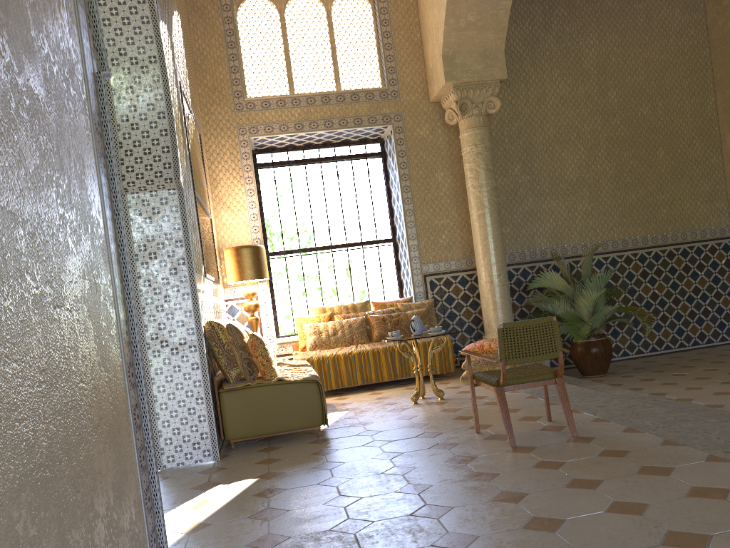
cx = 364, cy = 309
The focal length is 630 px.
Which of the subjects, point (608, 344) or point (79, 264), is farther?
point (608, 344)

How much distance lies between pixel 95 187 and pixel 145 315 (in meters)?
3.92

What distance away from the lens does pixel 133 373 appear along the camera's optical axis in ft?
11.8

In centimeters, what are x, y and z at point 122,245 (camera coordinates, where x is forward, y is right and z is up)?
(368, -141, 37)

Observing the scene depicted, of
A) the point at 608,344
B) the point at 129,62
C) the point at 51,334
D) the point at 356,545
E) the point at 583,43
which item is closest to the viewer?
the point at 51,334

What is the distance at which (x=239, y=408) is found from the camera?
7542 millimetres

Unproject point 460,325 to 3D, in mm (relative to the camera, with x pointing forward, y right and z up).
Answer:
(12750, 1922, -332)

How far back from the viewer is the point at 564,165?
13.1m

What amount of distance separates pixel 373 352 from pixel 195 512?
6086mm

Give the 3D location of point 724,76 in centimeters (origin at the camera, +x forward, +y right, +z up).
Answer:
(1328, 757, 489)

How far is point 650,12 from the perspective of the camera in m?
13.4

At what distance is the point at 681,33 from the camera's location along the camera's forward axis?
1349 centimetres

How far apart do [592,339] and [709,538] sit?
8.25 meters

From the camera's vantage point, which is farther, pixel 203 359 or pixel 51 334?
pixel 203 359

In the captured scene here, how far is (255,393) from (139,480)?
4157 millimetres

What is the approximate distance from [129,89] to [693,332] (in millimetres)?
12004

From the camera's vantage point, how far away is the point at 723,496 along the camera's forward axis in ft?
13.8

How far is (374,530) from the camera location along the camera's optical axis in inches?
173

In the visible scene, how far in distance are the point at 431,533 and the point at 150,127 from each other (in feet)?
17.4

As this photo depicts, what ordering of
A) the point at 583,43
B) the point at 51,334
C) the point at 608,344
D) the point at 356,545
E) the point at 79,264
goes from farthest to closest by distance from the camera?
the point at 583,43 → the point at 608,344 → the point at 356,545 → the point at 79,264 → the point at 51,334

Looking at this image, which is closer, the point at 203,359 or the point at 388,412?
the point at 203,359

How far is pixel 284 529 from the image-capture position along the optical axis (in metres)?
4.67

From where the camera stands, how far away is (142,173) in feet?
22.7
